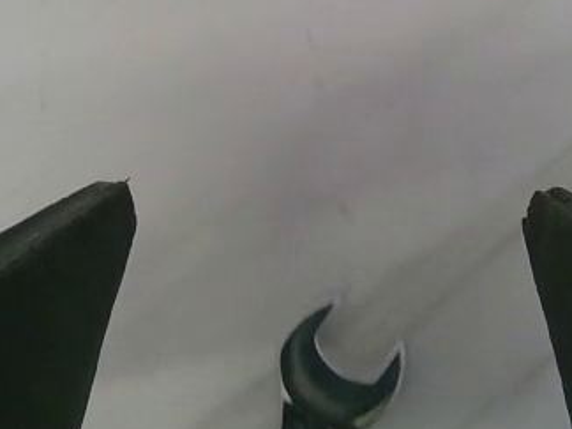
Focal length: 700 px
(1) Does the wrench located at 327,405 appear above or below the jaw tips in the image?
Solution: below
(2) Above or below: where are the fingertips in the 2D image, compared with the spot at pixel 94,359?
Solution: above
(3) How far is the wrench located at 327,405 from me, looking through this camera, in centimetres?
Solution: 18.8
